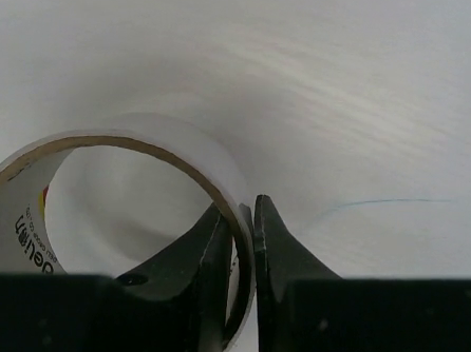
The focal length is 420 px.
Q1. In this image, how far are the gripper's fingertips from the pale tape roll seen at column 2, row 236?
(1) 2 inches
(2) 3 inches
A1. 2

